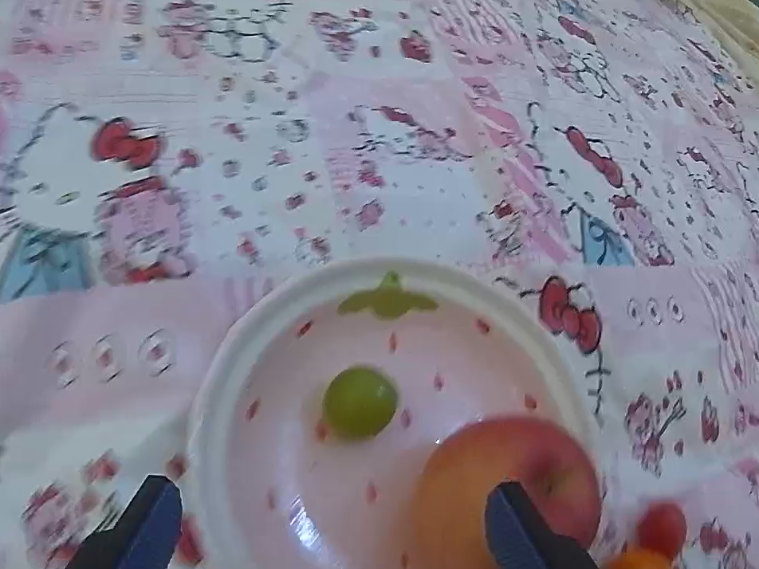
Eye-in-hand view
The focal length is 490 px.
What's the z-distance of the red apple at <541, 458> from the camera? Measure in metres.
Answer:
Approx. 0.172 metres.
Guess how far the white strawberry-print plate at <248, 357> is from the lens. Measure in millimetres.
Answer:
Approx. 208 millimetres.
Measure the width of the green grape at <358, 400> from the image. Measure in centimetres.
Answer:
Approx. 3.4 centimetres.
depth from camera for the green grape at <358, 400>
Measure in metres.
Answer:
Approx. 0.209 metres.
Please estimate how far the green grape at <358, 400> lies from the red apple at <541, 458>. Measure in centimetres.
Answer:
Approx. 8.0 centimetres.
